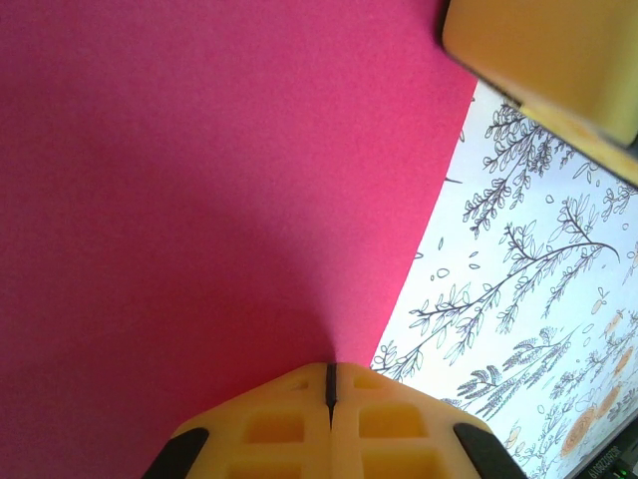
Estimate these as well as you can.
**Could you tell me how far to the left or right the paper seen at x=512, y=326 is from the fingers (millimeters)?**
right: 68 mm

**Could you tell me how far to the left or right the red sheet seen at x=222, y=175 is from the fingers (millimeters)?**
left: 18 mm

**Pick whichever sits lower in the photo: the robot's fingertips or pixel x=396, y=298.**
the robot's fingertips

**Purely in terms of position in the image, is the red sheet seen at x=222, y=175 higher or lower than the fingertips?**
higher

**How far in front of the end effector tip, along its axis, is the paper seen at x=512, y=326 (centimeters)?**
4.5 cm

